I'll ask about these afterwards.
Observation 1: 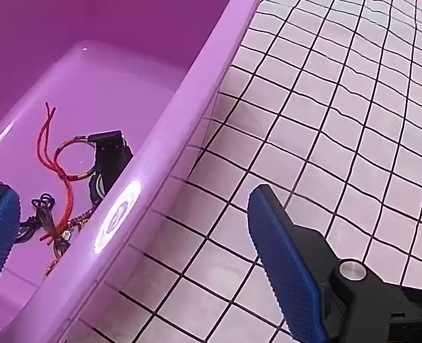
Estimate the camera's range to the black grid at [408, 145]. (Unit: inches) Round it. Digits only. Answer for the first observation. 16
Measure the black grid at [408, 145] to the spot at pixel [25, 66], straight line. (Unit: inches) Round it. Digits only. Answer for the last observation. 17
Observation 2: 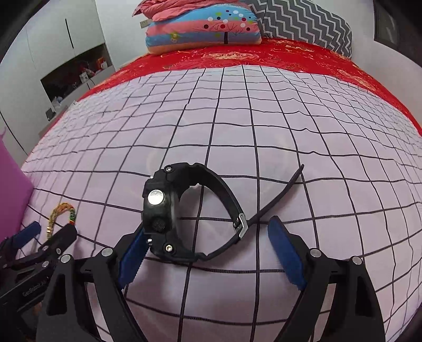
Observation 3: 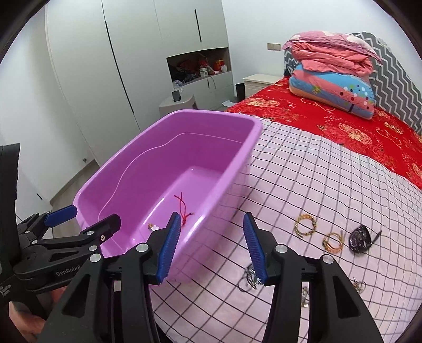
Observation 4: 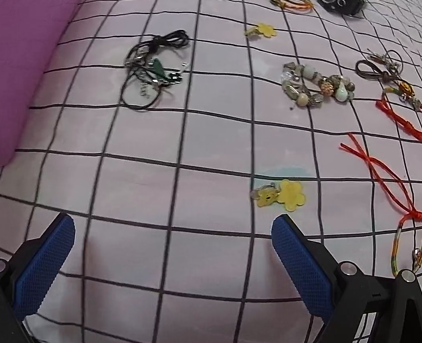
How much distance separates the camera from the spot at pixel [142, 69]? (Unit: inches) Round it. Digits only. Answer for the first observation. 17
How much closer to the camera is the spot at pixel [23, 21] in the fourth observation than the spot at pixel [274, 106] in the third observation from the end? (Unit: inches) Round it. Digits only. 4
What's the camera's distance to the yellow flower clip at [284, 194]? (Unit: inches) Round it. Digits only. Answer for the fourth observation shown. 6
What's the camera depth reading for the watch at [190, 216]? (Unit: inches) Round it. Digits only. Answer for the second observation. 5
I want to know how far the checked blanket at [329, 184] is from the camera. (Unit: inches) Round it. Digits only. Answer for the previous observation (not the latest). 15
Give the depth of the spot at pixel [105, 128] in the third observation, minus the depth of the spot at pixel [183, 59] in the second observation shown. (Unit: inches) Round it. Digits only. 26
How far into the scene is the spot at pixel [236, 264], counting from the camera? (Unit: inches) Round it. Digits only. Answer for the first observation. 13
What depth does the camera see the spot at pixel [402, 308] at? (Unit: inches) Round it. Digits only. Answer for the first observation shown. 3
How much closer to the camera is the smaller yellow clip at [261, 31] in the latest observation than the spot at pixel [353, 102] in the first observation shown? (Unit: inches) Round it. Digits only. 8
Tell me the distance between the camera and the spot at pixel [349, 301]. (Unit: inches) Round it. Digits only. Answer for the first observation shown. 3
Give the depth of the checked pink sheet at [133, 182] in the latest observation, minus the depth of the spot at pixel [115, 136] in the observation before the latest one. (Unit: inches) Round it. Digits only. -45
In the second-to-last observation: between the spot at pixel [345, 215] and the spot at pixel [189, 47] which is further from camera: spot at pixel [189, 47]
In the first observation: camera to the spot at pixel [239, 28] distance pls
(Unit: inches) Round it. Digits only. 8
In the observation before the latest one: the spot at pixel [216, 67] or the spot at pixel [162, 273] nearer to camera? spot at pixel [162, 273]
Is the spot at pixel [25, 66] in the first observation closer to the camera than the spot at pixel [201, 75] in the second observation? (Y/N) N.
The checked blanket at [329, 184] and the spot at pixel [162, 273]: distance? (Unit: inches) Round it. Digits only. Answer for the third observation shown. 19
